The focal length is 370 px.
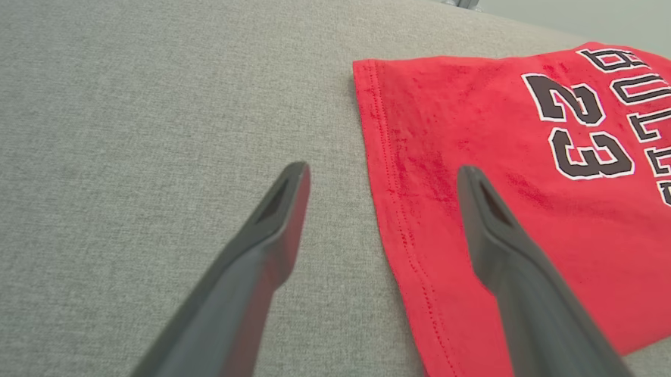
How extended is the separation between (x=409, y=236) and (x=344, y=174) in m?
0.055

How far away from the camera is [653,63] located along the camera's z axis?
0.292 m

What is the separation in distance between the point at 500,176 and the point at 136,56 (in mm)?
265

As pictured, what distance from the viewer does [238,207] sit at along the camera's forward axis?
21.1 cm

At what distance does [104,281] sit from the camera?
0.182m

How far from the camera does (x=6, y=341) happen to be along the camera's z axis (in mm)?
166

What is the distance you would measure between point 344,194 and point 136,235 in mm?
110

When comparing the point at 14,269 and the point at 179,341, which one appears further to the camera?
the point at 14,269

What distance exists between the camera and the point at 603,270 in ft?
0.711

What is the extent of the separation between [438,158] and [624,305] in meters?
0.142

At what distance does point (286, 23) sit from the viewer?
0.319 meters

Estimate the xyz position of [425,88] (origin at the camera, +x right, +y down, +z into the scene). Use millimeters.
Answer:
(64, -72, 256)

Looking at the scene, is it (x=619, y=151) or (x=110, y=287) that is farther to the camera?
(x=619, y=151)

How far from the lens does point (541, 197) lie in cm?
23.1

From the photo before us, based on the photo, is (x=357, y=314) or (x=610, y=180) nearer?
(x=357, y=314)

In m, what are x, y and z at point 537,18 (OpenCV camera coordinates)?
(0.462, -0.389, 0.771)

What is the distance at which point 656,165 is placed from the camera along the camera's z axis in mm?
259
